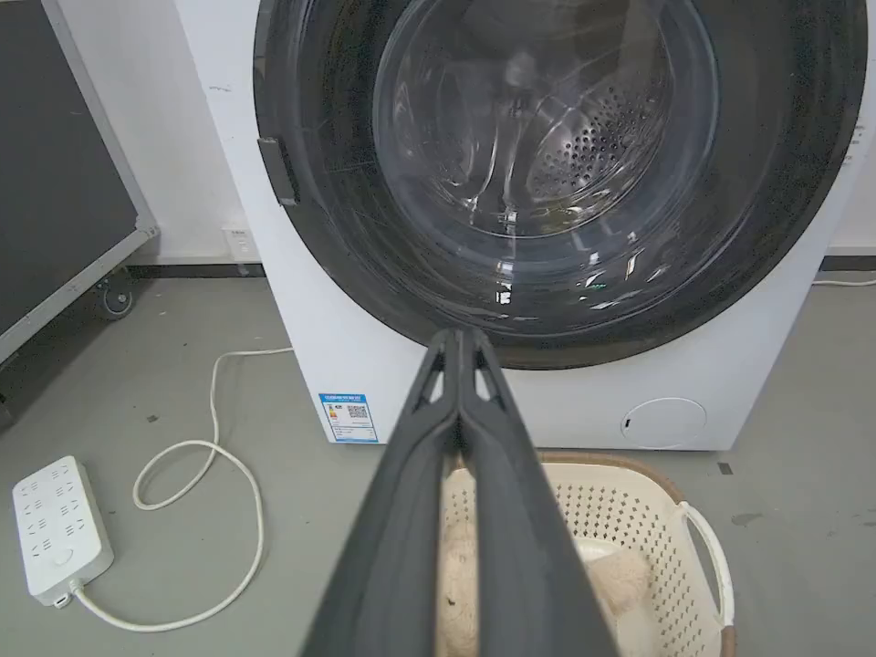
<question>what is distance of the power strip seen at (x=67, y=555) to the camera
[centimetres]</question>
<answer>58.7 cm</answer>
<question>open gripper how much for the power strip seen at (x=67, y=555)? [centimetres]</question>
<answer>11.4 cm</answer>
